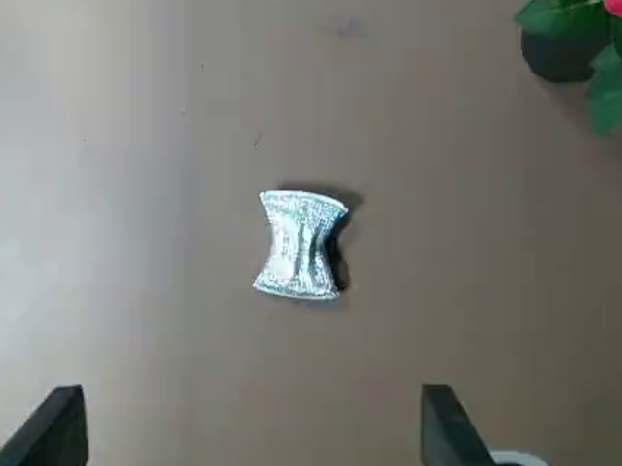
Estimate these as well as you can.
Prompt: the depth at the surface at (236, 352)? Roughly is fine.
Response: 66 cm

Prompt: How much distance lies between the surface at (390, 355) and the surface at (462, 308), point to point? Roughly is fine.
Response: 10 cm

Prompt: Find the real distance, not the image one, between the surface at (442, 389) and the surface at (167, 211). Roughly is fine.
Response: 54 cm

Prompt: Calculate the distance from the surface at (173, 224) to the surface at (53, 415). Roughly is fine.
Response: 53 cm

Prompt: What's the camera's distance to the surface at (442, 389)? Roughly is fine.
Response: 13 cm

Prompt: How far is the surface at (53, 415) from where the picture was taken? Roughly is fine.
Response: 12 cm

